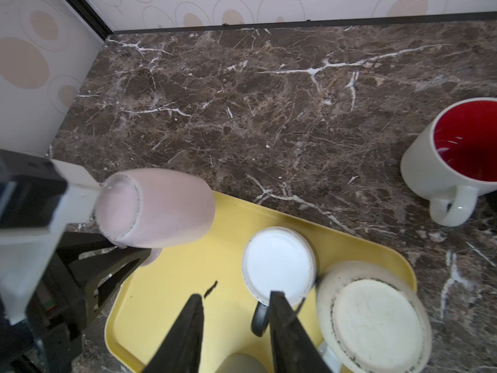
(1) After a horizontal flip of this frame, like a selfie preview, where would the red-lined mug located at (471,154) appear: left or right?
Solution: Left.
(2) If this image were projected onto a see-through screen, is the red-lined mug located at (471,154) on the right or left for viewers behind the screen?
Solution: Left.
